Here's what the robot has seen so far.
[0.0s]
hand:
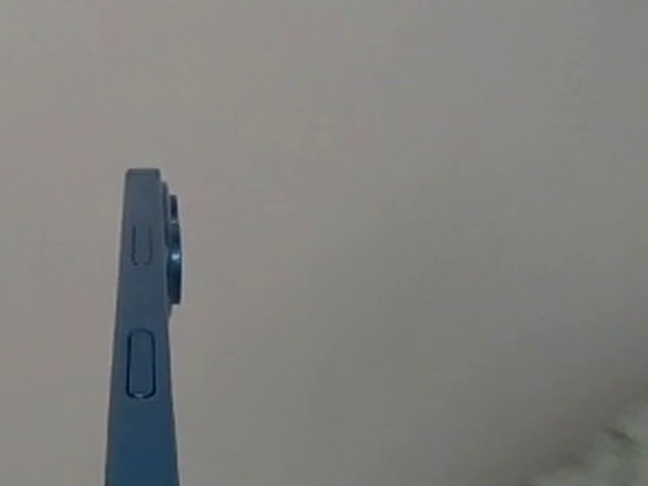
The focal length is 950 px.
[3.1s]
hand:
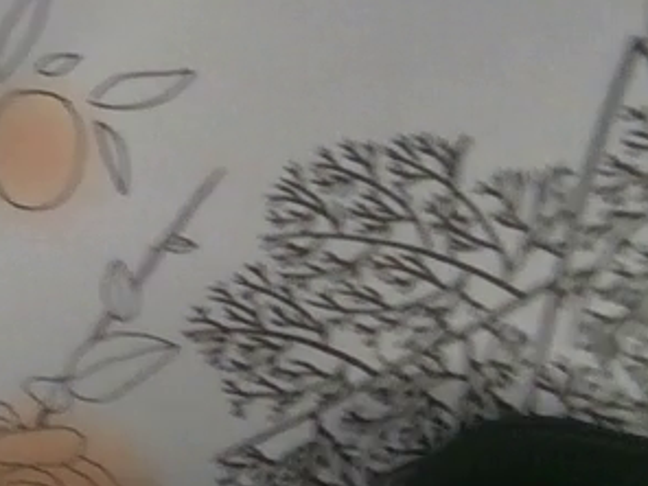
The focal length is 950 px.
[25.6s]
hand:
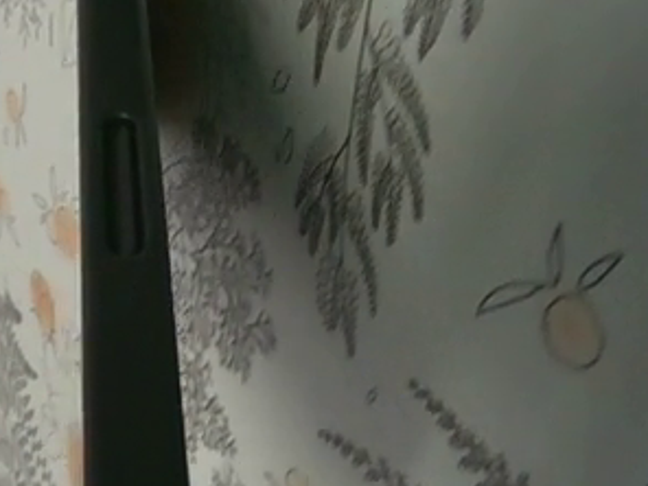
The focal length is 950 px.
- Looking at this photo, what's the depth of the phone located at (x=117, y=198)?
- Somewhere near 9.1 cm.
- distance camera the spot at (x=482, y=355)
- Maybe 12.5 cm.
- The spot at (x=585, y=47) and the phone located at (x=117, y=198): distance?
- They're about 5.0 cm apart.
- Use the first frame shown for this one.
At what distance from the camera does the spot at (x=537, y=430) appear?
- Its depth is about 49.3 cm.
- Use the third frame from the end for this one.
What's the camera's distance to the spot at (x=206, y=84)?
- That's 38.3 cm.
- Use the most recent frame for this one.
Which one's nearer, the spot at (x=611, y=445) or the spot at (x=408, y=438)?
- That would be the spot at (x=611, y=445).
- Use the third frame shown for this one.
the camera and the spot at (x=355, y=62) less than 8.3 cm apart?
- nope
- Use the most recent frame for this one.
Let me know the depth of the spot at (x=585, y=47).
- 10.3 cm.
